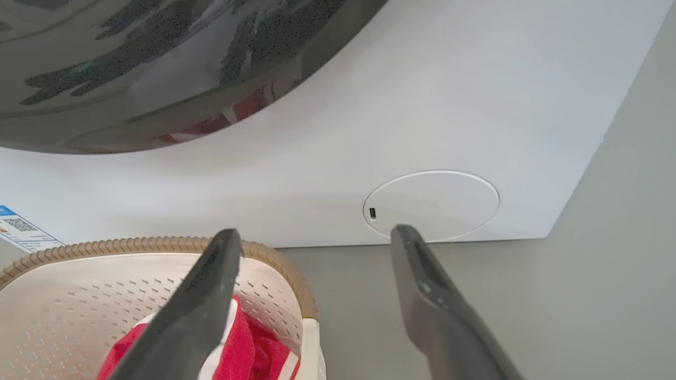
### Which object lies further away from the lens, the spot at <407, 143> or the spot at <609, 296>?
The spot at <609, 296>.

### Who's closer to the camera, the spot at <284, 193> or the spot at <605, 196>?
The spot at <284, 193>.

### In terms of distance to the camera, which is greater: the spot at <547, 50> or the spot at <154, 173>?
The spot at <154, 173>.

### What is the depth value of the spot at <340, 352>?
13.2 inches.

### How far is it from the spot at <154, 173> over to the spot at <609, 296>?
15.6 inches.

